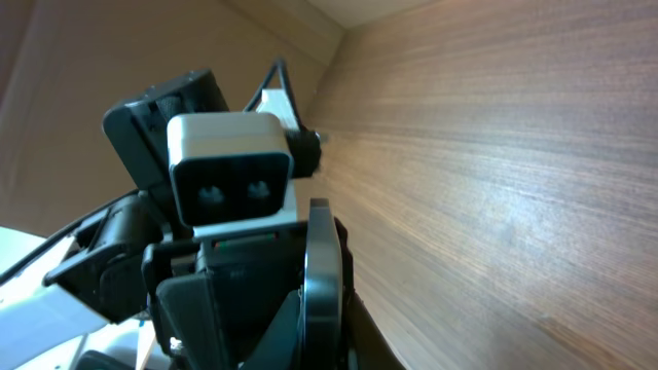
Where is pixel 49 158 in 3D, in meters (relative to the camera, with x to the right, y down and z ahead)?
(-0.612, -0.057, 0.733)

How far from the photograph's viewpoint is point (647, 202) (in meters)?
0.252

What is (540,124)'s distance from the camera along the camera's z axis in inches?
13.56

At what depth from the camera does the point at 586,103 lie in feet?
1.032

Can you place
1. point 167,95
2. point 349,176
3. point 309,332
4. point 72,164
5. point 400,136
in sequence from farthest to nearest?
point 72,164
point 349,176
point 400,136
point 167,95
point 309,332

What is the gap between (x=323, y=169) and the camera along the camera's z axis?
701 mm

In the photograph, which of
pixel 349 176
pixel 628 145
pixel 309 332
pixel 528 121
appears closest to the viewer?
pixel 309 332

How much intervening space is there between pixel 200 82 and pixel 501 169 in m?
0.318

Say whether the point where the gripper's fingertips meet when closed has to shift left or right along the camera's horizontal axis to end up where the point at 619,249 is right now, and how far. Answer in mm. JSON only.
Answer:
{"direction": "right", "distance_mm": 228}

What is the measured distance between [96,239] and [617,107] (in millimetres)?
423

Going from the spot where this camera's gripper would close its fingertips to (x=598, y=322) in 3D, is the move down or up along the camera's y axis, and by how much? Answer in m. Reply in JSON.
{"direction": "down", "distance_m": 0.070}

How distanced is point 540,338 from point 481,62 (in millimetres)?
338

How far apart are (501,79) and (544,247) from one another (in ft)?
0.702

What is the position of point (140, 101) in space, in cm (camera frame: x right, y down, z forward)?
(-10.3, -4.6, 18.5)

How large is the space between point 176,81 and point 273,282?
0.128 m

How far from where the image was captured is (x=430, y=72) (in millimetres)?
526

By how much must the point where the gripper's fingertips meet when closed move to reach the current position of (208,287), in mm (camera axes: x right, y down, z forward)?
(-47, 7, 40)

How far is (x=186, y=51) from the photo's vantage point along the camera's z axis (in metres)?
0.771

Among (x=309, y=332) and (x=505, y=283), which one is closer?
(x=309, y=332)

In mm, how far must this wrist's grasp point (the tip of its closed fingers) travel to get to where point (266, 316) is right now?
75

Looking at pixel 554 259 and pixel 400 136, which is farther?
pixel 400 136

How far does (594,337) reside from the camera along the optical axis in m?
0.249

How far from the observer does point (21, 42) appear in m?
0.672

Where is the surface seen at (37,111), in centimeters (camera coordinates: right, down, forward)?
(-61.5, -15.6, 70.5)

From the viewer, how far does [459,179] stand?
0.406m

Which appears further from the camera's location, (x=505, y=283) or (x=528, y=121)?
(x=528, y=121)
